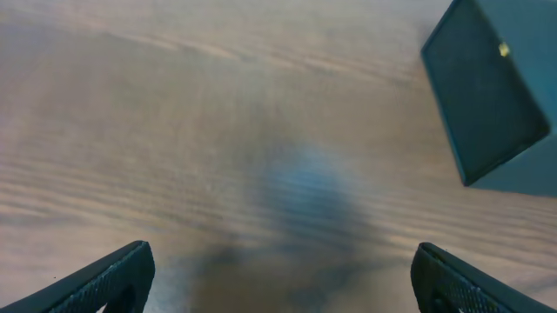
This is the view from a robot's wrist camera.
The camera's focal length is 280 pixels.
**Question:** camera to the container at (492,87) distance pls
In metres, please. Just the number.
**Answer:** 0.22

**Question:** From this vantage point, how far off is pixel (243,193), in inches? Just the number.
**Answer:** 8

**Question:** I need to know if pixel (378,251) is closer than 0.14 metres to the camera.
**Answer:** Nope

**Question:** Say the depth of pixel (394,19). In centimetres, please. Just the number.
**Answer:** 37

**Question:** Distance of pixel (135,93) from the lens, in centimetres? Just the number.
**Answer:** 25

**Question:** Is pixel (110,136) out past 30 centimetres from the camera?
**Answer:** Nope

